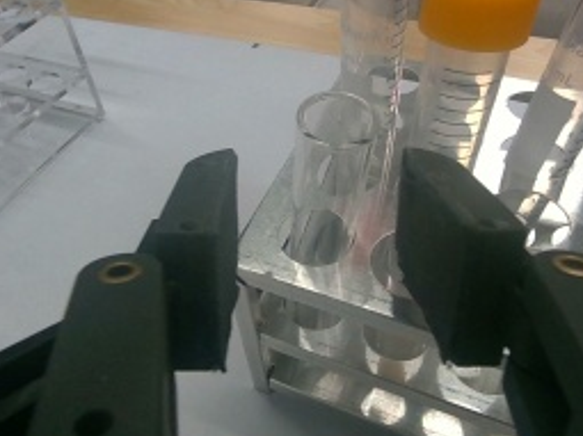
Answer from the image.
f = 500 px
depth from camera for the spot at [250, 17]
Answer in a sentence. The distance from the camera to the spot at [250, 17] is 0.392 metres.
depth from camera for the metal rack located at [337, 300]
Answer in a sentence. The distance from the camera to the metal rack located at [337, 300] is 0.111 metres.
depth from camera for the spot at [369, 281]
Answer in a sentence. The distance from the camera to the spot at [369, 281] is 0.112 metres.
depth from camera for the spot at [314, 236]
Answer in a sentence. The distance from the camera to the spot at [314, 236] is 0.109 metres.
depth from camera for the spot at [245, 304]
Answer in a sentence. The distance from the camera to the spot at [245, 304] is 0.129 metres.
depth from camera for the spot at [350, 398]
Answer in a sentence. The distance from the camera to the spot at [350, 398] is 0.155 metres.
